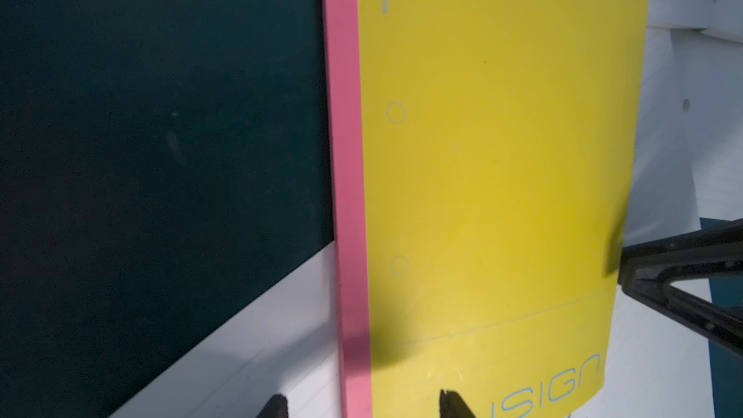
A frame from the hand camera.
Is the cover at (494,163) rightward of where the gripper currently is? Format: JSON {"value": true}
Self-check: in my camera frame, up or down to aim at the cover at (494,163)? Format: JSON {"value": "up"}
